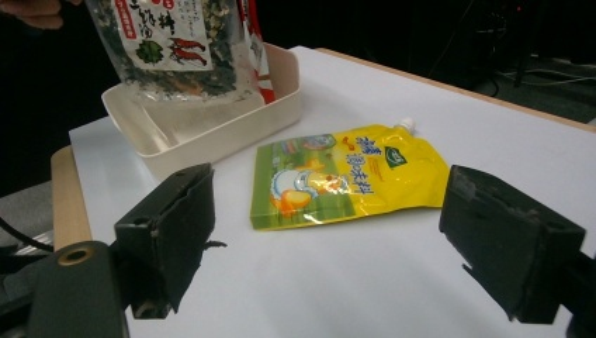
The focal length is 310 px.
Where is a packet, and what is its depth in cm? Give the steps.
Position in the image: (363, 172)
Edges: (253, 188), (442, 159)
Span in the image = √((442 − 253)² + (188 − 159)²) = 191 px
Actual span ≈ 19.9 cm
Distance = focal length × actual span ÷ span in the image = 310 × 19.9 ÷ 191 = 32.3 cm
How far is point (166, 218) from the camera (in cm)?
6.6
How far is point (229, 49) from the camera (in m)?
0.343
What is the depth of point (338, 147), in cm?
34.8
